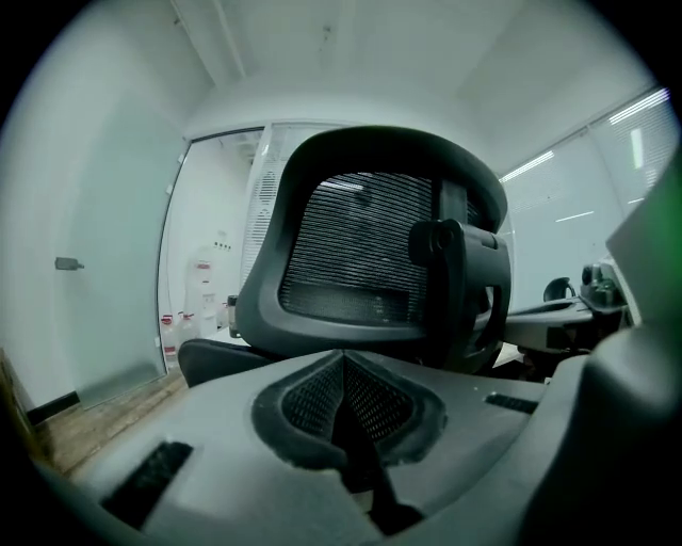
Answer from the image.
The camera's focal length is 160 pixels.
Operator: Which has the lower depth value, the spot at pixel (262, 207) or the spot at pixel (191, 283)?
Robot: spot at pixel (262, 207)
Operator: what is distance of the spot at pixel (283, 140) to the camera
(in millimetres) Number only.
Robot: 1113
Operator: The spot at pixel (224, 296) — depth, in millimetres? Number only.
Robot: 2258
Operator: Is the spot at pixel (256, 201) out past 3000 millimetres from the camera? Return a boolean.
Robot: False
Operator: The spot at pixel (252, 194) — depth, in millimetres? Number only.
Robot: 1058
